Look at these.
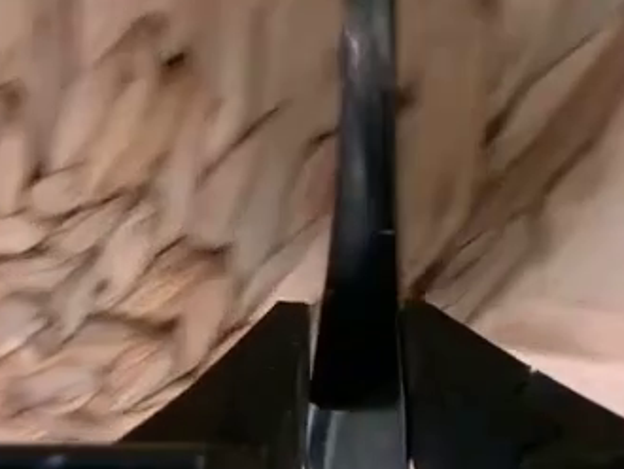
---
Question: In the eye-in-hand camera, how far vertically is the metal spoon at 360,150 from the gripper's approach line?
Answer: Just 0.030 metres up.

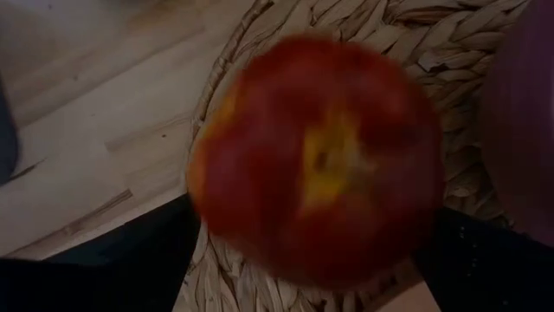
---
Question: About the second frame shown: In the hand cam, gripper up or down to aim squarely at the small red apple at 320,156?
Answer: Looks like up.

